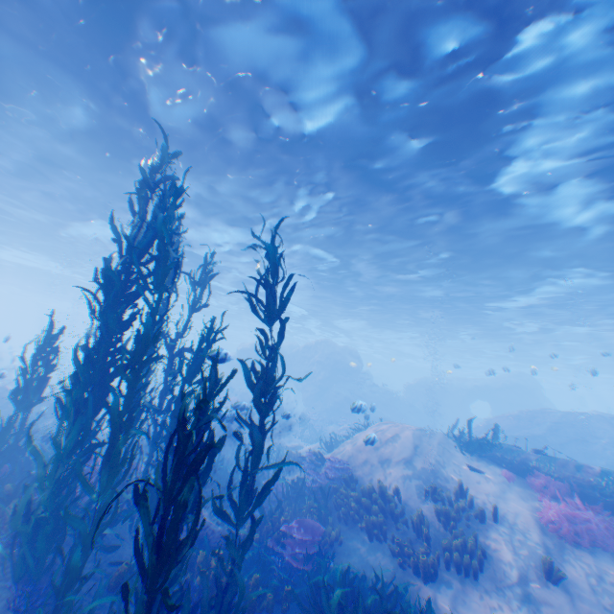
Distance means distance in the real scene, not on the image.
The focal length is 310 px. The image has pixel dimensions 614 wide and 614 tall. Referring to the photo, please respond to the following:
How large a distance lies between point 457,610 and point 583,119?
12697mm

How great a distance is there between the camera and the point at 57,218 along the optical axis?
2059cm

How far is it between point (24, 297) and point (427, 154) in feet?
246

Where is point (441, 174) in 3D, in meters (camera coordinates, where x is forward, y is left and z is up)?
(11.37, -4.99, 4.92)

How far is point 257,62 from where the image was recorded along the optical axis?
8.48 m

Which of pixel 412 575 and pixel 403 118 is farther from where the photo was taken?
pixel 403 118

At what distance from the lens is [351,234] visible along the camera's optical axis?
16.6 metres

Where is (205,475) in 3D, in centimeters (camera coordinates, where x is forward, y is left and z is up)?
(477, 157, -262)

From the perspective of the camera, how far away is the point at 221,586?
481 cm

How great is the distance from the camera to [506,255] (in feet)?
53.1

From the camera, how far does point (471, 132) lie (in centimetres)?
952

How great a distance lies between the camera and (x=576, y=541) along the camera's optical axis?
25.7 feet

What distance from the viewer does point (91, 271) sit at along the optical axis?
3247cm

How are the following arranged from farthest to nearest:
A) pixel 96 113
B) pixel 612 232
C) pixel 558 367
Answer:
pixel 558 367
pixel 612 232
pixel 96 113

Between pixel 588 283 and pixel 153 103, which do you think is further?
pixel 588 283

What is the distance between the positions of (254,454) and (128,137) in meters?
13.1

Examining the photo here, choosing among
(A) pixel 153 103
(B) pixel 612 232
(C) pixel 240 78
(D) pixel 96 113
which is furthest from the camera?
(B) pixel 612 232

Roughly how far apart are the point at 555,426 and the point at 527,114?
2049cm

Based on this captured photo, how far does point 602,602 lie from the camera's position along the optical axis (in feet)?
21.6

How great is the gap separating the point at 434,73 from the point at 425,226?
755cm

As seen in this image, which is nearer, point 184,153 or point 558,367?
point 184,153

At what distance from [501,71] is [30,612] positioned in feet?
46.0

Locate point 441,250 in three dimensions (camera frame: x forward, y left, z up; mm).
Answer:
(16766, -7361, 3065)
